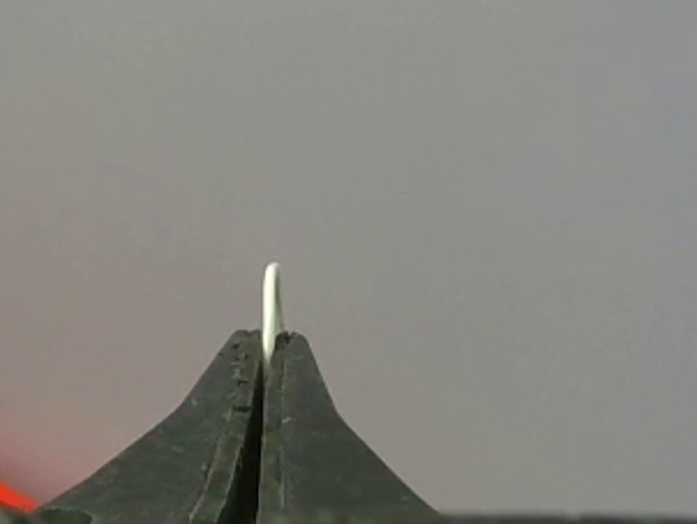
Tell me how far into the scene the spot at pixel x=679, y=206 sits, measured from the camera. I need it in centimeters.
I'd say 36.7 cm.

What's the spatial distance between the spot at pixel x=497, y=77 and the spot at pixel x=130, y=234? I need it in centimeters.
It's about 22.3 cm.

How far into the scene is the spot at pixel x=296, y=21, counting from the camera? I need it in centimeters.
Its depth is about 42.6 cm.

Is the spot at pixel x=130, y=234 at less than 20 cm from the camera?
no

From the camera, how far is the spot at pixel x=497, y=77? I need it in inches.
15.3 in, roughly.

